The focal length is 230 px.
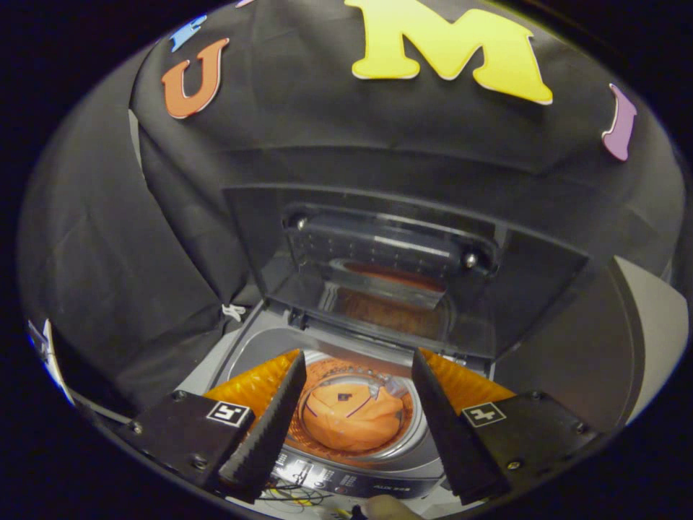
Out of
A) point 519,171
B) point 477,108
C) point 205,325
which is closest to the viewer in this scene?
point 477,108

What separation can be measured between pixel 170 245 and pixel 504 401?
947 millimetres

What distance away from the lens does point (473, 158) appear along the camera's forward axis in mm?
360

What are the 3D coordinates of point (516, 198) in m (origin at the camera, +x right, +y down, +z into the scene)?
(0.367, -0.156, 0.390)

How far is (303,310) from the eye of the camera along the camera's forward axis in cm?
30.8

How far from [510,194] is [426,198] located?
0.194 meters

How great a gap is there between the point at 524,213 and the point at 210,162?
0.845 meters

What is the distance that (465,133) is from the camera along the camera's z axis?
32.6 centimetres

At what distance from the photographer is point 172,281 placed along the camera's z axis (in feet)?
2.380

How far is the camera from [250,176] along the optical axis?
55.0 centimetres

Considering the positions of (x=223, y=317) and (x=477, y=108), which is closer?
(x=477, y=108)

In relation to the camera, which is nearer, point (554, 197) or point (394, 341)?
point (394, 341)

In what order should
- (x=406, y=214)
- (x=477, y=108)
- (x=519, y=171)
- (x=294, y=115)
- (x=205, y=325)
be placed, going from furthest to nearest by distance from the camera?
(x=205, y=325), (x=294, y=115), (x=519, y=171), (x=477, y=108), (x=406, y=214)

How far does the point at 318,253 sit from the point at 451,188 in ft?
1.182

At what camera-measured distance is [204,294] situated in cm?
84.7

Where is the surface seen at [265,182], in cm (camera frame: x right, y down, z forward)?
(-21.7, -23.4, 55.6)

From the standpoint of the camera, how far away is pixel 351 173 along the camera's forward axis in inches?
18.67

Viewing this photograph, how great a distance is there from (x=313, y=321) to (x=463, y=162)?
1.392 feet

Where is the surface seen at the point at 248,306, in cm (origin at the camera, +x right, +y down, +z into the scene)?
(-41.3, 22.1, 89.9)

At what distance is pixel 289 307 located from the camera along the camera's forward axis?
32.0 cm

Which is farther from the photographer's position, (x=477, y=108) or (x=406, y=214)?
(x=477, y=108)

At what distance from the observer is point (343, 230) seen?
19.3cm

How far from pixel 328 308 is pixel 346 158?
354 mm
